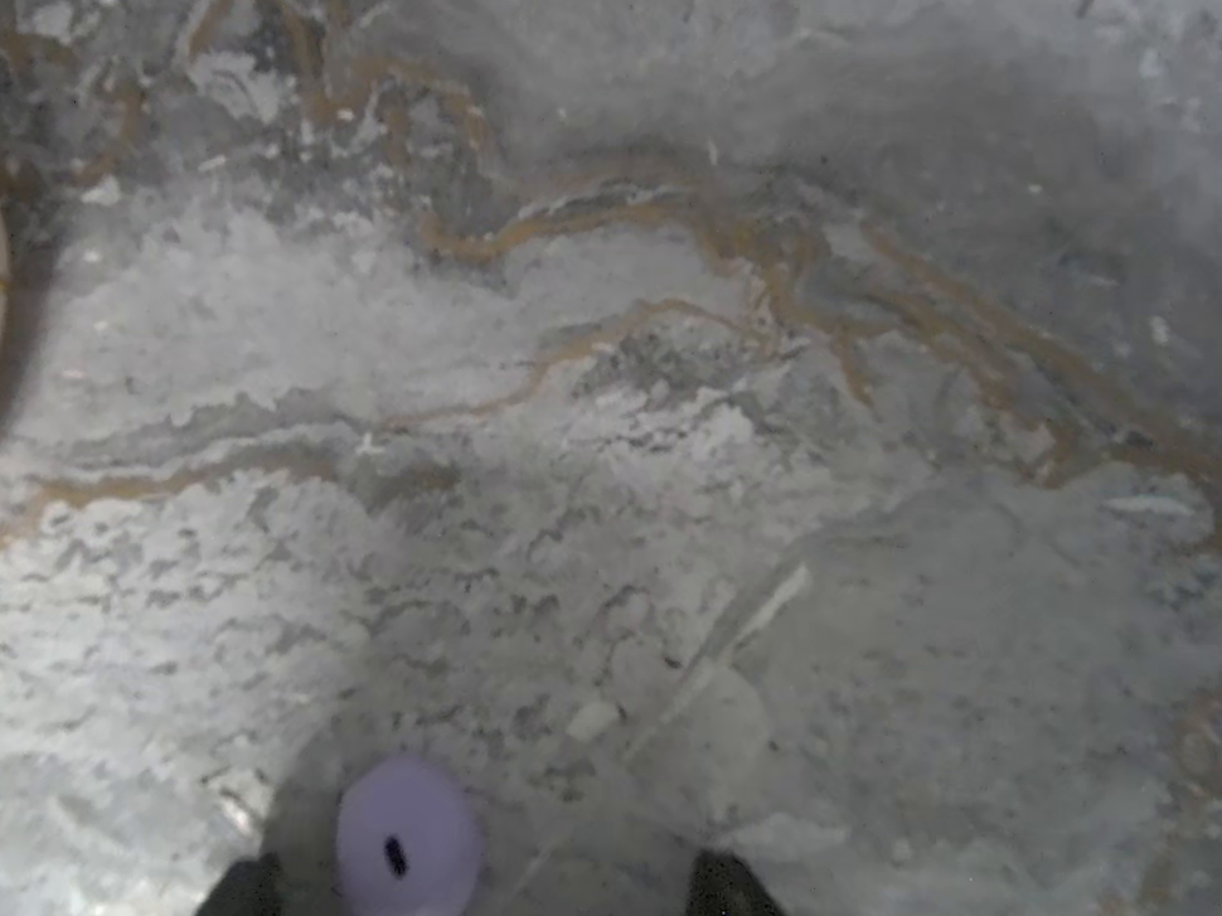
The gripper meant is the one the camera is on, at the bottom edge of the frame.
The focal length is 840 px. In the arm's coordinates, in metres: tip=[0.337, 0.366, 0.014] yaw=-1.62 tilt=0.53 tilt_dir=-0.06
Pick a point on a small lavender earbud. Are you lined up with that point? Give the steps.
Small lavender earbud: at (411, 834)
Going straight down, the gripper lands at: (478, 899)
Error right in the image: about -0.007 m
Error up in the image: about 0.007 m
Image right, in the arm's axes = (cos(yaw), sin(yaw)) = (cos(-1.62), sin(-1.62)) = (-0.049, -0.999)
Image up, in the arm's axes = (-sin(yaw), cos(yaw)) = (0.999, -0.049)
Move = error right * image right + error up * image up = -0.007 * (-0.049, -0.999) + 0.007 * (0.999, -0.049) = (0.007, 0.007) m
Target = tip + move = (0.337, 0.366) + (0.007, 0.007) = (0.344, 0.373) m
Distance to move = sqrt(0.007^2 + 0.007^2) = 0.010 m
Lined up (within 0.02 m)? 0.010 < 0.02, so yes
